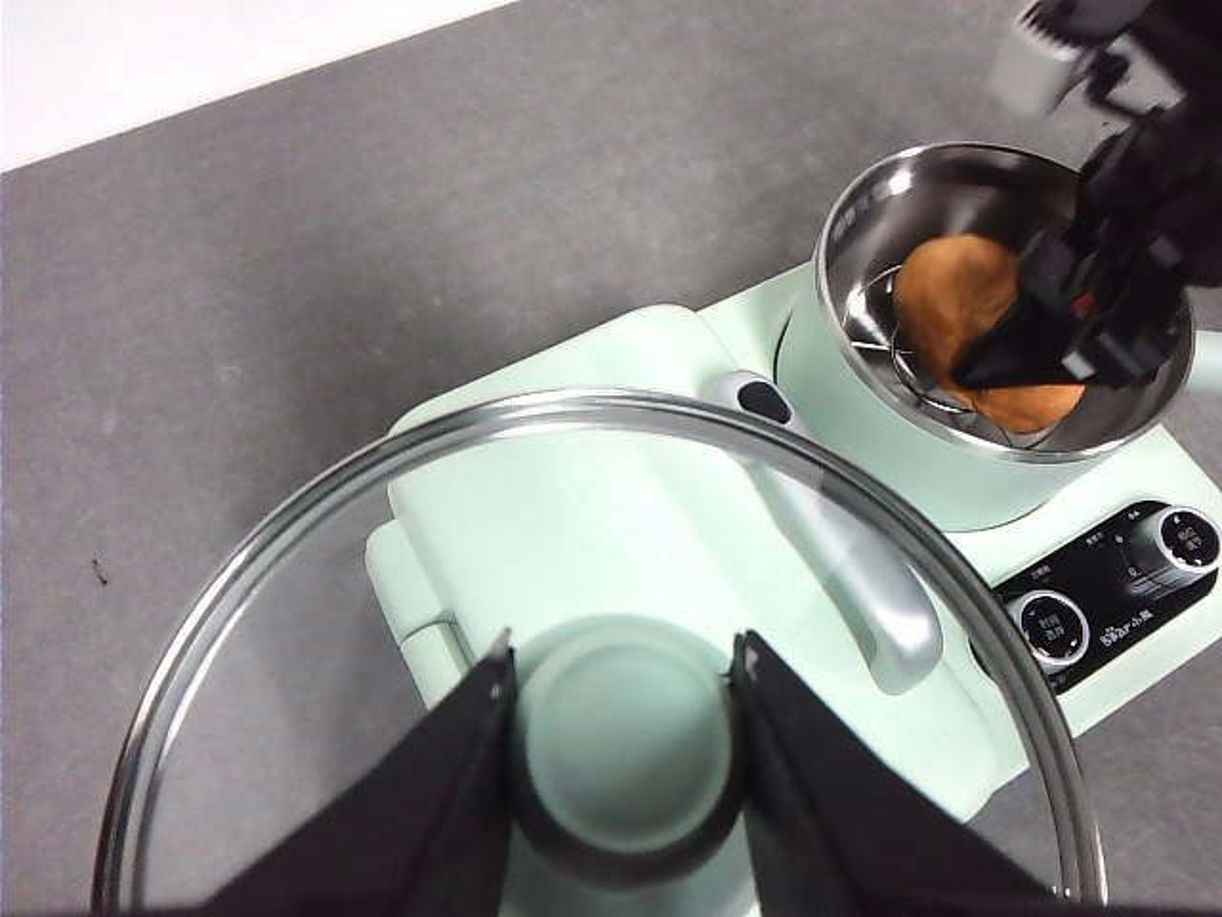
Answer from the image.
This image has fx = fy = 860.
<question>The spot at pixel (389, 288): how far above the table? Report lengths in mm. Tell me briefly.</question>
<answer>The spot at pixel (389, 288) is 0 mm above the table.</answer>
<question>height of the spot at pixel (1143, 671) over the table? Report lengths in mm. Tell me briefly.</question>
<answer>The spot at pixel (1143, 671) is 54 mm above the table.</answer>
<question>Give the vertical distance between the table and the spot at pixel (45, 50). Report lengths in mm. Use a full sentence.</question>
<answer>Relative to the table, the height of the spot at pixel (45, 50) is 73 mm.</answer>
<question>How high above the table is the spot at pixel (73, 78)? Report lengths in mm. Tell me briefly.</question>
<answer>The spot at pixel (73, 78) is 50 mm above the table.</answer>
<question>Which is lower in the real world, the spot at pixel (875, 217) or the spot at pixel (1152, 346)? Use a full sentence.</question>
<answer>Of the spot at pixel (875, 217) and the spot at pixel (1152, 346), the spot at pixel (875, 217) is lower.</answer>
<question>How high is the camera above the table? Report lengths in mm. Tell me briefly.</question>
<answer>The lens's height over the table is 425 mm.</answer>
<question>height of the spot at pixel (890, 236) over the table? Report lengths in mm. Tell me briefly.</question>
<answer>The spot at pixel (890, 236) is 114 mm above the table.</answer>
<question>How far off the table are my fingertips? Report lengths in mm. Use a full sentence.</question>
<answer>To bring its tips level with the table, the hand must descend 301 mm.</answer>
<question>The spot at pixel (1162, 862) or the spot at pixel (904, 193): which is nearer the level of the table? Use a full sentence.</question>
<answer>Of the spot at pixel (1162, 862) and the spot at pixel (904, 193), the spot at pixel (1162, 862) is lower.</answer>
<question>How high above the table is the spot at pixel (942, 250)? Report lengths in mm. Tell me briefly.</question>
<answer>The spot at pixel (942, 250) is 136 mm above the table.</answer>
